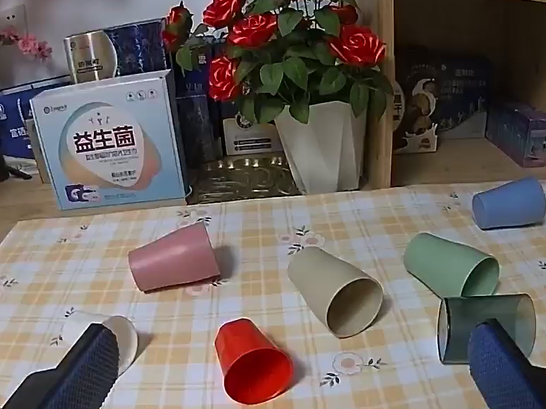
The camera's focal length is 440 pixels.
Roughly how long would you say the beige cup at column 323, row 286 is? Roughly 11.7 cm.
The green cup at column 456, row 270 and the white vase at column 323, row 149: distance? They're about 33.5 cm apart.
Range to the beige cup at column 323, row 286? The beige cup at column 323, row 286 sits about 43.7 cm away.
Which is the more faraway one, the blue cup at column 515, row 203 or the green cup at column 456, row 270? The blue cup is more distant.
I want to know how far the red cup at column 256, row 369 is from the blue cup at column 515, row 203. Around 42.7 cm.
